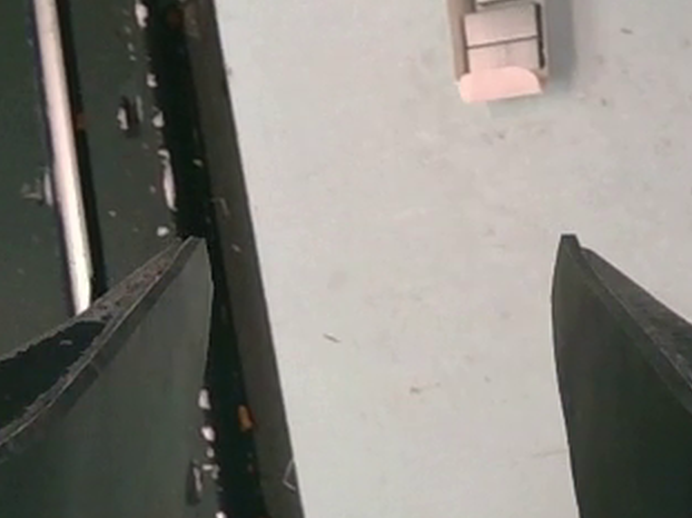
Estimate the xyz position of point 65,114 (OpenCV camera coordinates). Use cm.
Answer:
(-12.4, -6.5, 42.7)

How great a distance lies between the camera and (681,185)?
31.0 centimetres

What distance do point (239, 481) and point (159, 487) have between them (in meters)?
0.280

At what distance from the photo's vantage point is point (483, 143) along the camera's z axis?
0.341 meters

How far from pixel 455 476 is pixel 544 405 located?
4.2 centimetres

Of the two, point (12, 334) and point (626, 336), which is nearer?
point (626, 336)

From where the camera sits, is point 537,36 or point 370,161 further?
point 370,161

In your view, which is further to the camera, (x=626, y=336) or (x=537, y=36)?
(x=537, y=36)

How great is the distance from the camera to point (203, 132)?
1.323 feet

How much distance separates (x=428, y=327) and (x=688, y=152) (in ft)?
0.362

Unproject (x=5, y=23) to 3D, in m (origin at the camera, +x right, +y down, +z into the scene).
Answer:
(-0.157, -0.110, 0.442)

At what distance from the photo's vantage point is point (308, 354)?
374 millimetres

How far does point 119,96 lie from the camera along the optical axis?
1.365 ft

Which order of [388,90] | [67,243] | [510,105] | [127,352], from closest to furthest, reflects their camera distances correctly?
[127,352] < [510,105] < [388,90] < [67,243]

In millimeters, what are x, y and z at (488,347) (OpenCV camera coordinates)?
(50, 31, 341)

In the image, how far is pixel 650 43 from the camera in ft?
1.030

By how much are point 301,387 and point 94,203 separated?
0.126 m

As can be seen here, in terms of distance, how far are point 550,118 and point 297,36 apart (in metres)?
0.110

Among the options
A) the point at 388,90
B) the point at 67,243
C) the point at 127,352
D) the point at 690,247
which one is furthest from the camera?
the point at 67,243

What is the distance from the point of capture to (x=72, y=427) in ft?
0.280

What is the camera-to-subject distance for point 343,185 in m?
0.367

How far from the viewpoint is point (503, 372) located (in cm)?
33.8

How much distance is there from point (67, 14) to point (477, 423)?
256mm
